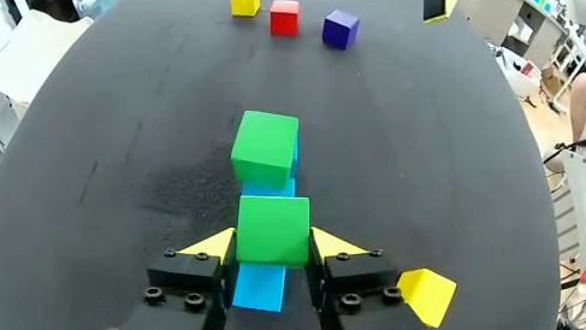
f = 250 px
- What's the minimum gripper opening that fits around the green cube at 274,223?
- Around 3.0 cm
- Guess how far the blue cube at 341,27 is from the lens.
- Around 24.3 cm
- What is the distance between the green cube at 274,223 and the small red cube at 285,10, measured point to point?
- Around 23.1 cm
